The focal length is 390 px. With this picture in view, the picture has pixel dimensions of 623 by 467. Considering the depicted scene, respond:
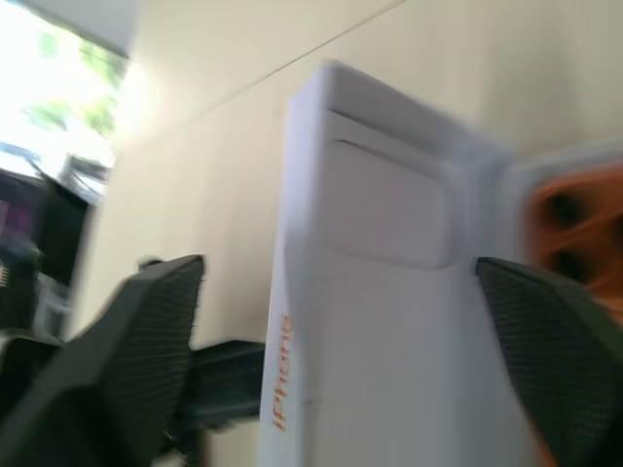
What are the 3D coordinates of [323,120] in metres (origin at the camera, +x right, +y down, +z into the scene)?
(0.005, -0.032, 0.109)

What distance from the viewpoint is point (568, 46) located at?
15.3 centimetres

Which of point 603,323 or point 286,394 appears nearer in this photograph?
point 603,323

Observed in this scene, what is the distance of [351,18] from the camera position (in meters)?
0.26

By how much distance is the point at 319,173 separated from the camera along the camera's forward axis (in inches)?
4.17

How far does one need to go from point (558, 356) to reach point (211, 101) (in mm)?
391

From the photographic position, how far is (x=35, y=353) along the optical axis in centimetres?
14.9

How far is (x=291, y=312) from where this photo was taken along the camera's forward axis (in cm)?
9.9

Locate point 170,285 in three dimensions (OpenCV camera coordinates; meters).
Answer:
(-0.028, 0.011, 0.079)

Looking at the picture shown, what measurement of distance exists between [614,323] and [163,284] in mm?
82

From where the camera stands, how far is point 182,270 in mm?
86

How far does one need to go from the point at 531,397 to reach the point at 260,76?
31.8 cm

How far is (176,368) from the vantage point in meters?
0.08

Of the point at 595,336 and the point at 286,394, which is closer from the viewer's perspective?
the point at 595,336

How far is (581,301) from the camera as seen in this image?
0.229 feet

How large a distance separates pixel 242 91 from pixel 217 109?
45 mm

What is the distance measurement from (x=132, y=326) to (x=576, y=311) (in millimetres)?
76

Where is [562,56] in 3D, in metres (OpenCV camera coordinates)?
(0.104, -0.072, 0.154)

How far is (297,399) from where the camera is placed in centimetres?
9.3

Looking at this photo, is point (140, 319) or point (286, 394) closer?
point (140, 319)
